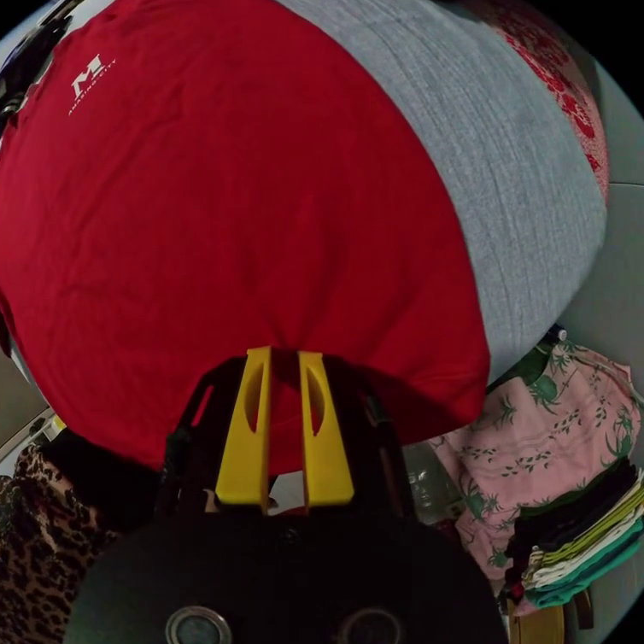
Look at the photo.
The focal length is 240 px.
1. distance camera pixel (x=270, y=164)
About 0.137m.
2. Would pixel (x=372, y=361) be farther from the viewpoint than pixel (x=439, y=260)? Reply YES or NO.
YES.
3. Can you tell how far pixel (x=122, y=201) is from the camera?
About 0.144m.
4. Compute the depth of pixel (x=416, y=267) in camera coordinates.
About 0.146m.
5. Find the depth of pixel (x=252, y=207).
About 0.146m.
